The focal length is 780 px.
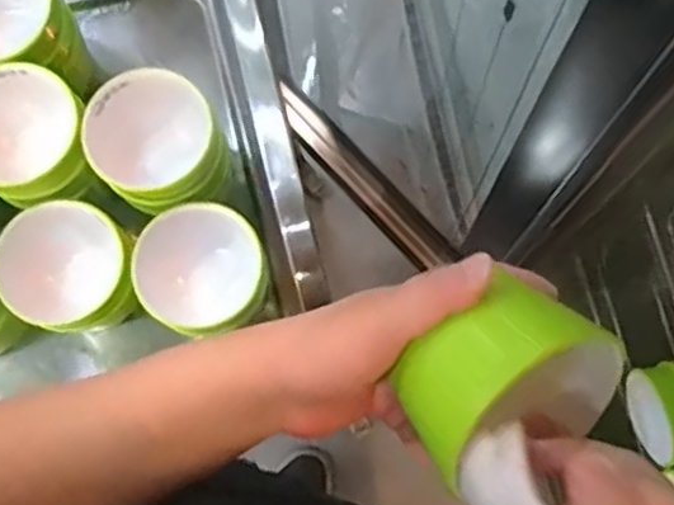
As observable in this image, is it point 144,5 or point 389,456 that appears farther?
point 389,456

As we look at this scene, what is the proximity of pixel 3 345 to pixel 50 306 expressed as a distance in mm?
90

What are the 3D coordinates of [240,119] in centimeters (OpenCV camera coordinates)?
(-10.2, -14.0, 84.0)

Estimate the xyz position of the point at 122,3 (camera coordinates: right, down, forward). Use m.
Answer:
(-0.232, -0.270, 0.870)

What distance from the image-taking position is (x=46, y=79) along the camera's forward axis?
2.345 feet

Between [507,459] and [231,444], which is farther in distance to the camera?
[231,444]

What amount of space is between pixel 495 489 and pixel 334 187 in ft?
3.822

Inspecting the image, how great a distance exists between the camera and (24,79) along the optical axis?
710 mm

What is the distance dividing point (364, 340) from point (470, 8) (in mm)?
910

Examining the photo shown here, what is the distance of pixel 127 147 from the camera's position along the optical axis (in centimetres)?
72.9

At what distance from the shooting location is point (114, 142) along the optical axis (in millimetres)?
720

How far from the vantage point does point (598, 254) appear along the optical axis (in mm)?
934

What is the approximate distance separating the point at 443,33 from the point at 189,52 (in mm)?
539

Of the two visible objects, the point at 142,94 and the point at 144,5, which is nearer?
the point at 142,94

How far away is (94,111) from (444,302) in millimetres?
436

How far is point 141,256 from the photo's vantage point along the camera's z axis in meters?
0.682

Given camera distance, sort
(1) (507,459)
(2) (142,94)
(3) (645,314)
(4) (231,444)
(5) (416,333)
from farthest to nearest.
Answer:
(3) (645,314) > (2) (142,94) > (4) (231,444) > (5) (416,333) > (1) (507,459)

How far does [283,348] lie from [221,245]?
1.083 feet

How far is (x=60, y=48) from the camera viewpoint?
754mm

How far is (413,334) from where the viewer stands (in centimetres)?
38.1

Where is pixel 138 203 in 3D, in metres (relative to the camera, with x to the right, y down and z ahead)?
(-0.167, -0.041, 0.674)

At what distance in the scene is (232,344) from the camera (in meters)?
0.403

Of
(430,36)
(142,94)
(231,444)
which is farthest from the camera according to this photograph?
(430,36)
